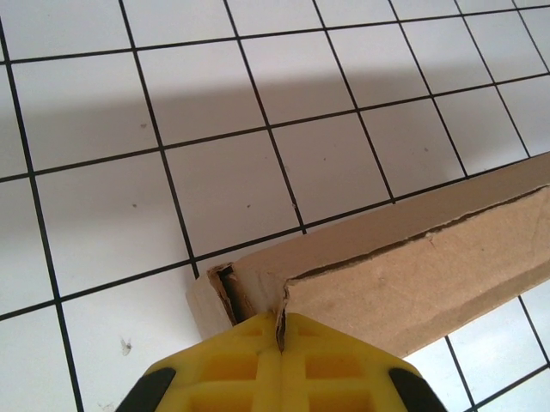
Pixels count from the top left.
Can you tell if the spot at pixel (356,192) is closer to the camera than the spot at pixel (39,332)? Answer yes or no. No.
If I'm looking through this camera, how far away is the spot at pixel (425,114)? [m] 0.373 m.
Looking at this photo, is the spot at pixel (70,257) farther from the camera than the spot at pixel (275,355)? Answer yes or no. Yes.
